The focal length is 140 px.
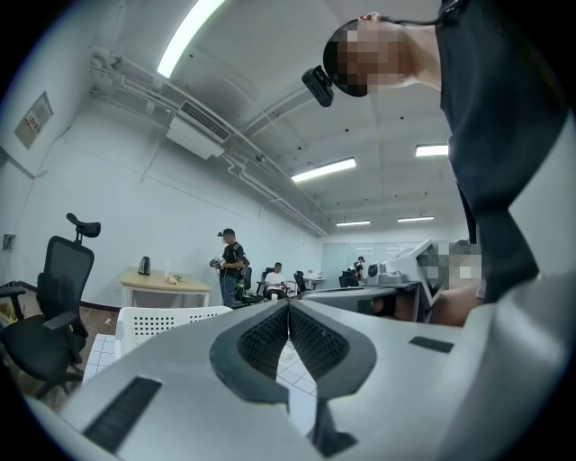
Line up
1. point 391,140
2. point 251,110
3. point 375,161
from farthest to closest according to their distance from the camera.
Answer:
point 375,161, point 391,140, point 251,110

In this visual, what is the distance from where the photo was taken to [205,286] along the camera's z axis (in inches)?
61.55

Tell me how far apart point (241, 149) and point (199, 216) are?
1585 millimetres

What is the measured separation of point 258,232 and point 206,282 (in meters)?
1.728

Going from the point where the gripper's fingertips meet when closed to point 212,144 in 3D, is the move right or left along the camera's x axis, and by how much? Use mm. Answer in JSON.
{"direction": "left", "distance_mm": 1235}

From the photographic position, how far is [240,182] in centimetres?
317.5

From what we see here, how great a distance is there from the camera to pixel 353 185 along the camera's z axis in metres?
3.840

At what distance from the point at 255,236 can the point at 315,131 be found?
275.9 cm

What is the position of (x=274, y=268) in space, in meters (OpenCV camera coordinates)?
(-0.308, 0.960, 3.435)

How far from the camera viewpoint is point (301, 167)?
3.393 meters

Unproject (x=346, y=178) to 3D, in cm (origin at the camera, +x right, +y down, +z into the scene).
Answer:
(171.0, -153.7, 359.0)

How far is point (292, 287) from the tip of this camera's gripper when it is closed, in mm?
4375

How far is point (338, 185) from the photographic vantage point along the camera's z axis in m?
3.959

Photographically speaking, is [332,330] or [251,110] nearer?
[332,330]

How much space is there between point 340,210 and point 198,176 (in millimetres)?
4752

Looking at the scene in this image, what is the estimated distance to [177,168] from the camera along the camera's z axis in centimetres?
197.2

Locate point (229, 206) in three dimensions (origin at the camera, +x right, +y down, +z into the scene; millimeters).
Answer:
(-1300, -568, 2891)

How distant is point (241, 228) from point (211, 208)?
0.841 meters

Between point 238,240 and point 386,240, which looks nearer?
point 238,240

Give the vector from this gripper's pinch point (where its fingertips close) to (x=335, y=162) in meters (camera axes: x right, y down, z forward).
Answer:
(0.811, -1.228, 1.968)

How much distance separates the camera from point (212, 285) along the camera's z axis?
2447mm

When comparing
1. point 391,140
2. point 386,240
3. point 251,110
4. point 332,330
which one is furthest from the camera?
point 386,240

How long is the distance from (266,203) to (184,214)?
2191 mm

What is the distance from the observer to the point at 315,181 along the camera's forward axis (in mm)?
3918

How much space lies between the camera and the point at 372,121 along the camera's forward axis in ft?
6.027

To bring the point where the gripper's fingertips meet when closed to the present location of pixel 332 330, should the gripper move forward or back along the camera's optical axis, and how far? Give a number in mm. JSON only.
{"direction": "back", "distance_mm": 44}

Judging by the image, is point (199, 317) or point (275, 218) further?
point (275, 218)
